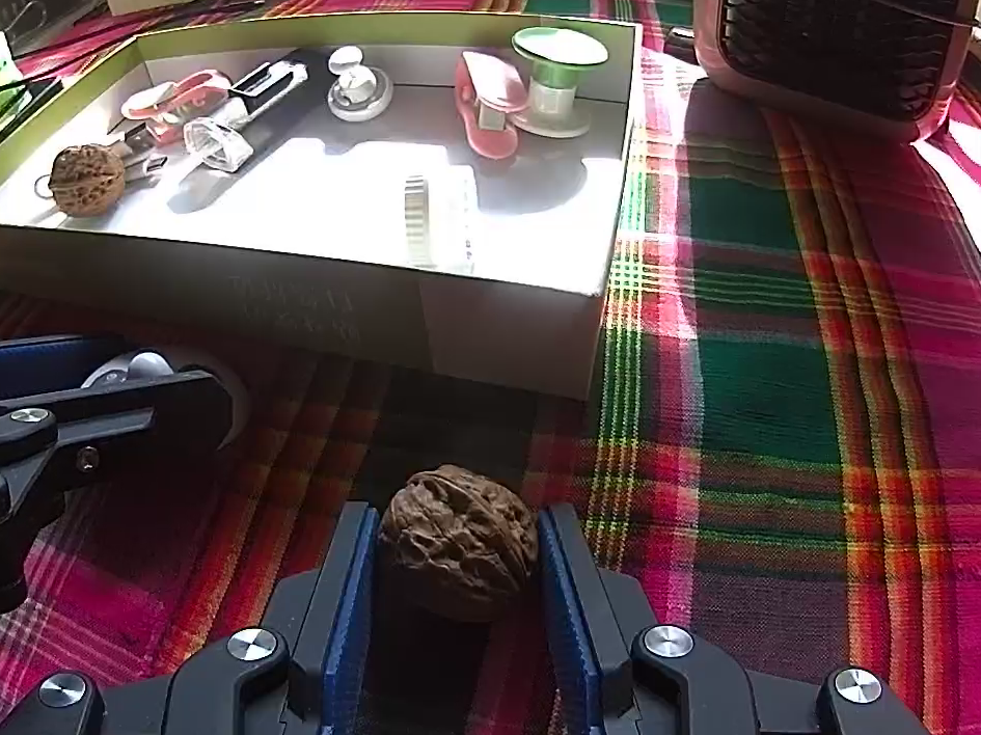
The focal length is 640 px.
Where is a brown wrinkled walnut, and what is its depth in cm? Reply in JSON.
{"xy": [458, 534], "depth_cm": 10.6}
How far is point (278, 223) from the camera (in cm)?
20.1
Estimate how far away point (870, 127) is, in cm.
20.5
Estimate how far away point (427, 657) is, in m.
0.12
